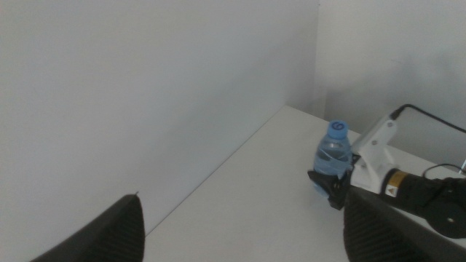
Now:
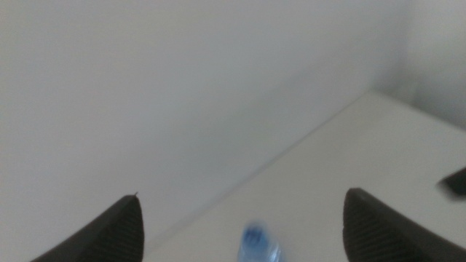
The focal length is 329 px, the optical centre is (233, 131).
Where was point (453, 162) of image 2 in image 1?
[367, 161]
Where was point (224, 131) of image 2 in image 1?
[148, 150]
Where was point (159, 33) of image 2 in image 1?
[62, 54]
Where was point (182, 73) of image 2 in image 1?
[93, 95]
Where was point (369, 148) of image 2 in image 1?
[294, 154]
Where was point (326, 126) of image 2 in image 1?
[254, 135]
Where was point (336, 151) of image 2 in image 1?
[264, 158]
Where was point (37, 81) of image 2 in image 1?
out of view
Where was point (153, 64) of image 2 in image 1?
[58, 87]
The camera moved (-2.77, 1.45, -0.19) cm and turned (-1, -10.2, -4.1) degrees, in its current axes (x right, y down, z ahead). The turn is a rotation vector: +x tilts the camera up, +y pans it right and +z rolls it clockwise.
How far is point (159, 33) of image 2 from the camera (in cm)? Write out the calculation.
Same point in image 1: (62, 54)
Lens distortion: small
Without the rotation = (62, 54) rotated by (1, 10.2, 4.1) degrees = (136, 44)
Shift in x = 136 − 159 = -23 px
Pixels from centre = 136 − 233 = -97 px
Depth = (focal length × move right − pixels from centre × move ahead) ÷ shift = (329 × (-2.77) − (-97) × (-0.19)) ÷ (-23) = (-911.33 − 18.43) ÷ (-23) = -929.76 ÷ (-23) = 40.4 cm
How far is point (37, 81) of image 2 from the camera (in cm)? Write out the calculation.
Same point in image 1: out of view, so can't triangulate
Depth ≈ 34.6 cm
